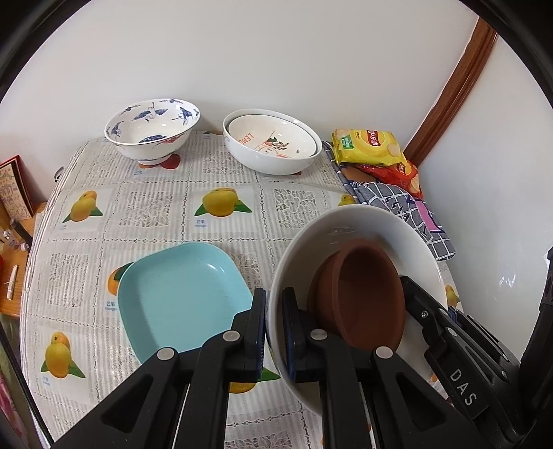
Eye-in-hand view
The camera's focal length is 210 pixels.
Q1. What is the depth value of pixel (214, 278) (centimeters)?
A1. 24.4 cm

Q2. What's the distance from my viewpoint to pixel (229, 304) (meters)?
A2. 0.236 m

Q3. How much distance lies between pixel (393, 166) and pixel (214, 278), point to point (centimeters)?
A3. 49.5 cm

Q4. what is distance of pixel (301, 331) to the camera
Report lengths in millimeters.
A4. 80 mm

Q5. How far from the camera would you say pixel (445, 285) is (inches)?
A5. 14.8 in

